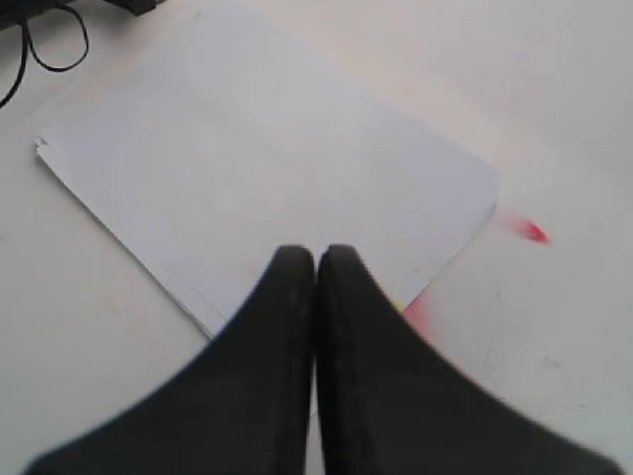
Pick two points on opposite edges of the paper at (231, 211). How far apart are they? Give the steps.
Physical size ≈ 22.6 cm
Edges: (160, 283), (358, 85)
Size in pixels = sqrt((358 - 160)^2 + (283 - 85)^2) = 280 px
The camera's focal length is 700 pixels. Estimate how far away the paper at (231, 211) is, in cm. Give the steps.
Distance = focal length * physical size / size in pixels = 700 * 22.6 / 280 = 56.5 cm
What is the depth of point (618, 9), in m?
0.61
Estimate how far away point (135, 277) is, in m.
0.52
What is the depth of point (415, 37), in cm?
61.9
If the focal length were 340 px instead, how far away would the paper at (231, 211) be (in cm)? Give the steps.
Distance = focal length * physical size / size in pixels = 340 * 22.6 / 280 = 27.4 cm
